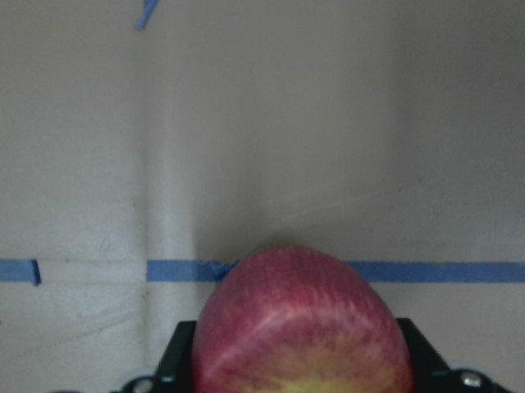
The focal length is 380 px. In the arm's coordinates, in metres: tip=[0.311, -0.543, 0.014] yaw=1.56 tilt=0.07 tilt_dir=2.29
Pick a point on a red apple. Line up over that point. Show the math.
Red apple: at (292, 322)
Spot straight below the gripper: (292, 333)
Gap right in the image ~ -0.004 m
Gap up in the image ~ 0.018 m
Image right, in the arm's axes = (cos(yaw), sin(yaw)) = (cos(1.56), sin(1.56)) = (0.011, 1.000)
Image up, in the arm's axes = (-sin(yaw), cos(yaw)) = (-1.000, 0.011)
Move = gap right * image right + gap up * image up = -0.004 * (0.011, 1.000) + 0.018 * (-1.000, 0.011) = (-0.018, -0.004) m
Goal = tip + move = (0.311, -0.543) + (-0.018, -0.004) = (0.293, -0.547) m
Distance to move = sqrt((-0.018)**2 + (-0.004)**2) = 0.018 m
Lined up before the move (within 0.02 m)? 0.018 < 0.02, so yes
